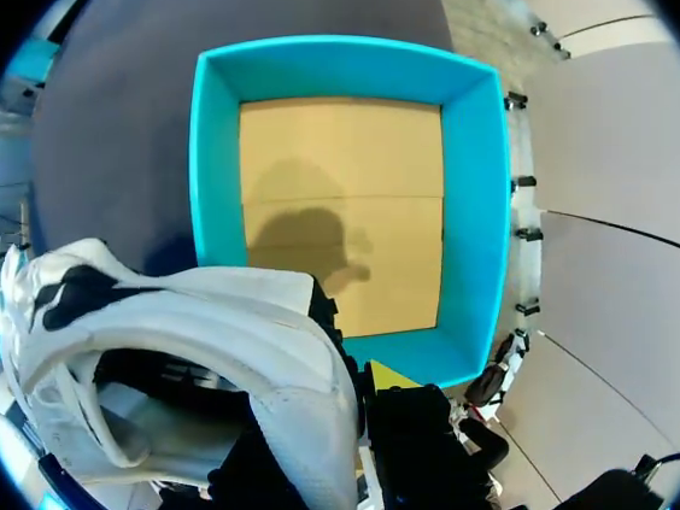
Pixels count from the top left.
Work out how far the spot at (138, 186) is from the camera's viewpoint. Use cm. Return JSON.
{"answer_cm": 29.1}
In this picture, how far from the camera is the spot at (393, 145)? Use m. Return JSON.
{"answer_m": 0.321}
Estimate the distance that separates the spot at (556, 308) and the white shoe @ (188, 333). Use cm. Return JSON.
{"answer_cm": 169.5}
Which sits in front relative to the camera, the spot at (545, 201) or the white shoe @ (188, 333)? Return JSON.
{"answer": "white shoe @ (188, 333)"}
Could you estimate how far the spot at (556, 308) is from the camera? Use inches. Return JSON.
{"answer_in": 42.5}
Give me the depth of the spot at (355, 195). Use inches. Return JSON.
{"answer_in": 13.1}
